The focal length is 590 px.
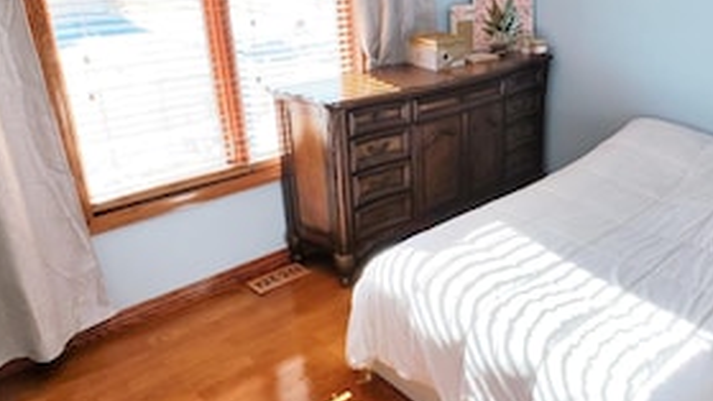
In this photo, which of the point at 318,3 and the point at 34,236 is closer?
the point at 34,236

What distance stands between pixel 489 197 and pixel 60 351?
207 centimetres

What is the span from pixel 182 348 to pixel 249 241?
2.05 ft

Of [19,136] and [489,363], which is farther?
[19,136]

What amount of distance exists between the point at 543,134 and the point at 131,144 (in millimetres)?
2228

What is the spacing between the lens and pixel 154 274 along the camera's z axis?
2.98 m

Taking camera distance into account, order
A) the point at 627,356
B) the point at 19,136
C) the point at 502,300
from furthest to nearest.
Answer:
the point at 19,136 → the point at 502,300 → the point at 627,356

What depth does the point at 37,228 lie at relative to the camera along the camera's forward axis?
2.59 metres

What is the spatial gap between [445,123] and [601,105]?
3.18 ft

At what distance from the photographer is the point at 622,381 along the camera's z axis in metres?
1.36

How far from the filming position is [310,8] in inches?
121

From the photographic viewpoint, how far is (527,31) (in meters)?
3.43

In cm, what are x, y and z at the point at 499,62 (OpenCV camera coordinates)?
(84, -80, 326)

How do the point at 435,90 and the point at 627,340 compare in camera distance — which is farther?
the point at 435,90

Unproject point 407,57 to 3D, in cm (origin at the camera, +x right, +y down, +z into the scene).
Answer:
(32, -82, 334)

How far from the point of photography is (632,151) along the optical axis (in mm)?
2582

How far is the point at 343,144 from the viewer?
2.75 meters

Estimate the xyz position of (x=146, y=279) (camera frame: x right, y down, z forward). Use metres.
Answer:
(-0.83, 0.32, 2.97)

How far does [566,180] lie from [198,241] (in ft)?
5.64

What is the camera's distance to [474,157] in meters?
3.24

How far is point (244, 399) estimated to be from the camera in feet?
7.96

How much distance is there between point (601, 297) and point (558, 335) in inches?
9.4

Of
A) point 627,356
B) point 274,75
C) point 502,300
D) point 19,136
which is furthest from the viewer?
point 274,75
